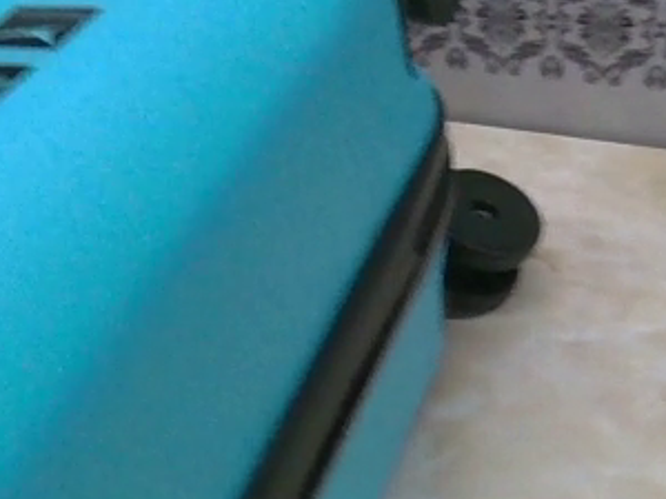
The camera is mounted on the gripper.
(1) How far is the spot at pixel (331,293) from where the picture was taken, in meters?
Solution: 0.24 m.
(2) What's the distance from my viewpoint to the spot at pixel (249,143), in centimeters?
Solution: 20 cm.
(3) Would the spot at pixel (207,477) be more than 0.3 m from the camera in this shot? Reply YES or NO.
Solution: NO.
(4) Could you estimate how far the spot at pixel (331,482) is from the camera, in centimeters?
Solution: 25 cm.
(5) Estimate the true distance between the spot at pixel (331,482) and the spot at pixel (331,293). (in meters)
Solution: 0.06 m.
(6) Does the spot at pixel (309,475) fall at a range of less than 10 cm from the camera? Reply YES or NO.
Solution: NO.
